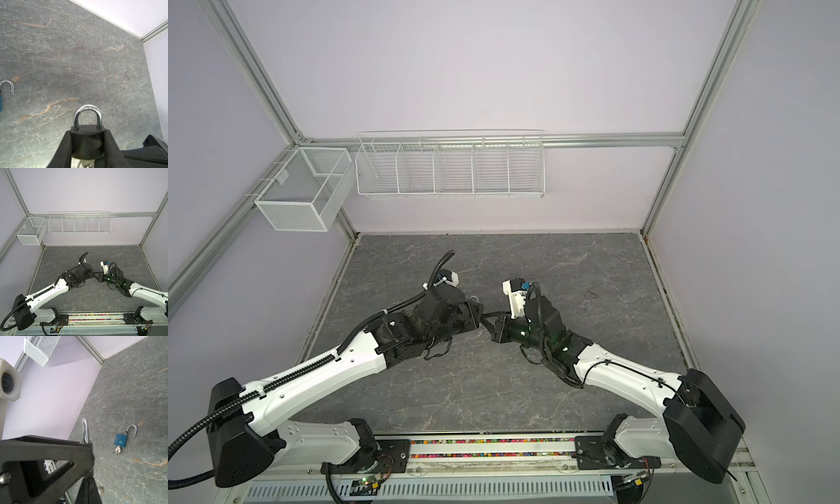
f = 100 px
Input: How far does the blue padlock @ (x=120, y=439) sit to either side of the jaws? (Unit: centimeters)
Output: 10.4 right
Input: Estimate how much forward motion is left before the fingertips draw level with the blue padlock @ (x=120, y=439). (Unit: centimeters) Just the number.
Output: 20.3
